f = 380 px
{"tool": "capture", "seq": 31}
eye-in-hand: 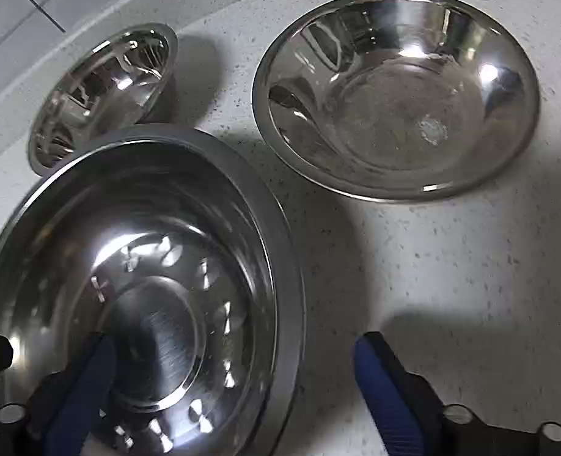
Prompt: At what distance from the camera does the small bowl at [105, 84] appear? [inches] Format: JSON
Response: {"result_in": 9.8}

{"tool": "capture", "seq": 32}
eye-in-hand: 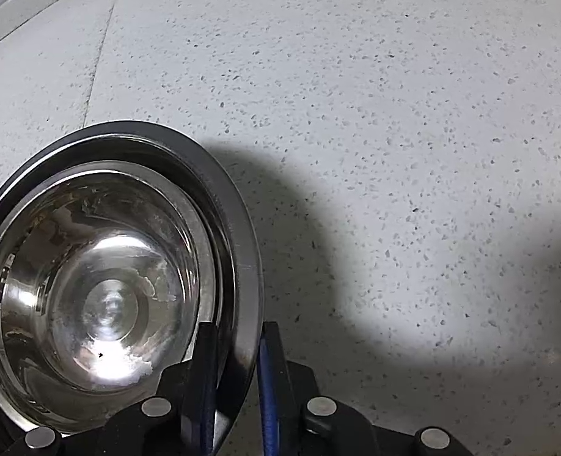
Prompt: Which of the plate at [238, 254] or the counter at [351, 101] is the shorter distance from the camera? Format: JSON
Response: {"result": "plate"}

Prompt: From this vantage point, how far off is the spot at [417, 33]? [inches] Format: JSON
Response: {"result_in": 8.4}

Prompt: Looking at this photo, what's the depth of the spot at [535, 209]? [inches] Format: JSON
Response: {"result_in": 6.0}

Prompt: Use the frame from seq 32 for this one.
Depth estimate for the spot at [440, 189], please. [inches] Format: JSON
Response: {"result_in": 6.7}

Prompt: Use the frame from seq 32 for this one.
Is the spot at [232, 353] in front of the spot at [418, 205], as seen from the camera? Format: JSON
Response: {"result": true}

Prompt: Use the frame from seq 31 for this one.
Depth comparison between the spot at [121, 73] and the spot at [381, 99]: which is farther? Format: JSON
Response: {"result": "spot at [121, 73]"}

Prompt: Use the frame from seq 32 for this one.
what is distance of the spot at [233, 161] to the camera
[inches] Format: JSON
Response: {"result_in": 8.0}

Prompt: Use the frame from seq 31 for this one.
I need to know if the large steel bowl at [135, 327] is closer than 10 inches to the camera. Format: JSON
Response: {"result": true}

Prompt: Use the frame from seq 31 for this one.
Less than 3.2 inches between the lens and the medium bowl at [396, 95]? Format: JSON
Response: {"result": false}

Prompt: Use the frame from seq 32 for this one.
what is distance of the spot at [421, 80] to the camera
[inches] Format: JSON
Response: {"result_in": 7.7}

